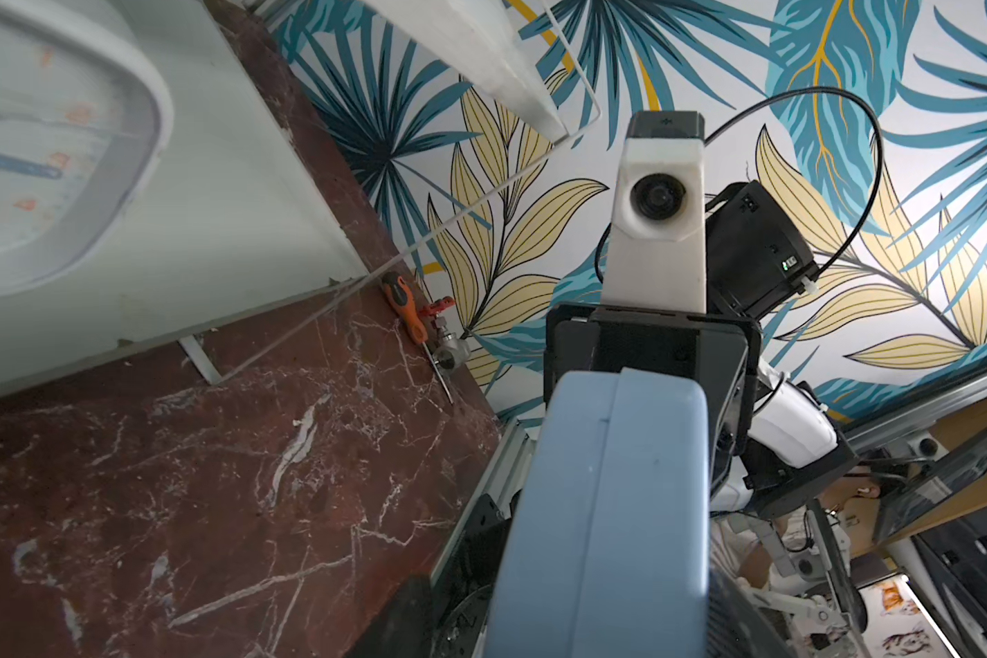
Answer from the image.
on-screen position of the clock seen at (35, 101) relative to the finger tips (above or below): Above.
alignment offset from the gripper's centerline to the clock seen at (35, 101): Left by 13.5 centimeters, then up by 8.3 centimeters.
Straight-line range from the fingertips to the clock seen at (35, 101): 17.3 centimeters.
